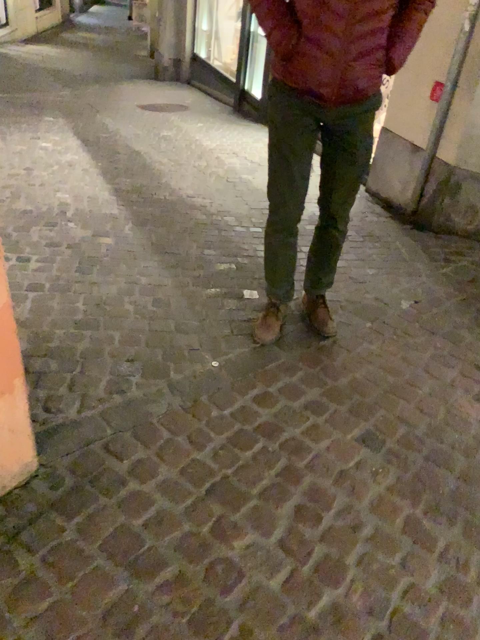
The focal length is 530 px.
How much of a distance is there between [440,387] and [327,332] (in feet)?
1.67

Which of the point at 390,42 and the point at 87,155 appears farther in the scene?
the point at 87,155

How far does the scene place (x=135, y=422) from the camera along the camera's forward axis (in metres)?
1.71

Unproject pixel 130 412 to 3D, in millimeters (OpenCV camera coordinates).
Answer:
(-362, 330, 1743)

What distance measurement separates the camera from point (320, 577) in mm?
1338

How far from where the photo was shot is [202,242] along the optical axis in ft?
10.2

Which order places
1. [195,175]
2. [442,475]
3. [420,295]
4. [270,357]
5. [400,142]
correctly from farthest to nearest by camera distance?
1. [195,175]
2. [400,142]
3. [420,295]
4. [270,357]
5. [442,475]

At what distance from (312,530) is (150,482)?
0.48 meters

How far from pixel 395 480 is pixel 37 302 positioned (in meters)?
1.61

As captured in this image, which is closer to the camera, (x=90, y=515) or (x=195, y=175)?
(x=90, y=515)

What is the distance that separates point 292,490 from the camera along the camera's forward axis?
1563 millimetres

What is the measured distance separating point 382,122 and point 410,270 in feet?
5.44

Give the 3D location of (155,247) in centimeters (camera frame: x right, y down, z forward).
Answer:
(-47, -37, 296)

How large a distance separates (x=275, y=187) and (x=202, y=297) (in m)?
0.77

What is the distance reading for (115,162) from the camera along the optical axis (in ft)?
15.2

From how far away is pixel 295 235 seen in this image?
6.65ft

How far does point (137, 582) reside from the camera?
4.09 feet

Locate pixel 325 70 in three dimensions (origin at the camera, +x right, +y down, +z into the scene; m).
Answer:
(0.28, -0.79, 1.71)

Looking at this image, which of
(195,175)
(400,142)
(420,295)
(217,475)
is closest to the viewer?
(217,475)

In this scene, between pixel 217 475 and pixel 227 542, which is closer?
pixel 227 542

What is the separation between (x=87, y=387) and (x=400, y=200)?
2.85 meters

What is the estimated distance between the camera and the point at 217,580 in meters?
1.29

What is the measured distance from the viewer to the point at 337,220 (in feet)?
6.94
